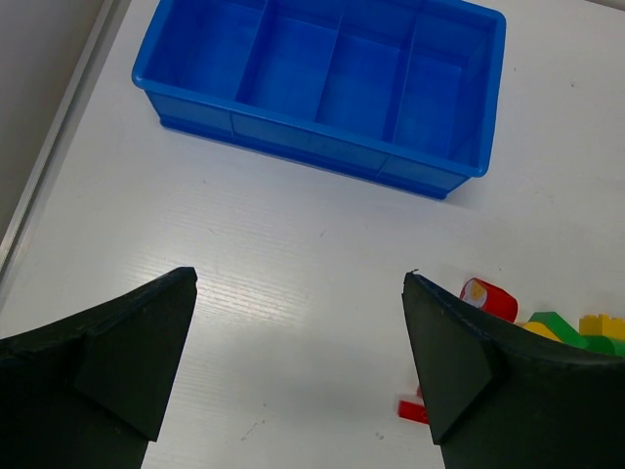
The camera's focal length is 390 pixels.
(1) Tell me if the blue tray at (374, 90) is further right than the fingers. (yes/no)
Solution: Yes
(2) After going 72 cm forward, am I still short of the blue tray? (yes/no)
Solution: No
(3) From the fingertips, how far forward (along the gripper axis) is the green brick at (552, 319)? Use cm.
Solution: 10.3 cm
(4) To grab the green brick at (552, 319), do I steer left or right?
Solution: Right
